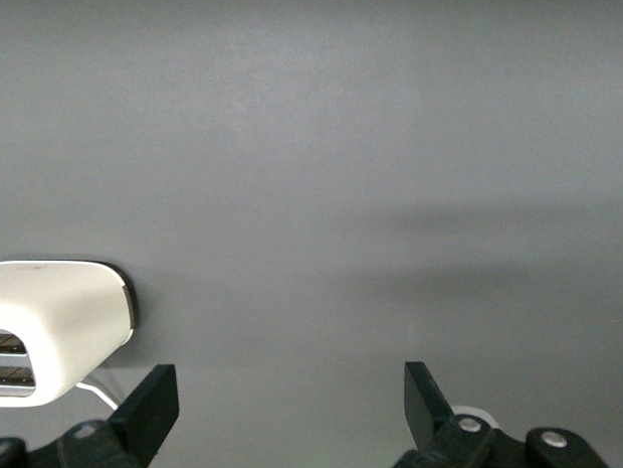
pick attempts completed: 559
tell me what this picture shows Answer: a mostly bare grey surface with a white toaster and its cord on the left, and two black gripper fingers poking in from the bottom.
The spot at pixel column 617, row 296 is how far from the camera? Answer: About 19.2 inches
I'd like to know the distance between the toaster at column 58, row 327 and the spot at pixel column 204, row 373. Answer: About 9.0 inches
i need the depth for the toaster at column 58, row 327 Answer: About 17.5 inches
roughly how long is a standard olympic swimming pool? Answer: 50 metres
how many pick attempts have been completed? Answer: 559 pick attempts
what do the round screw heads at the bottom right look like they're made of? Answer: shiny metal
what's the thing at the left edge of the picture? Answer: it looks like a toaster with two slots, partly cut off by the edge.
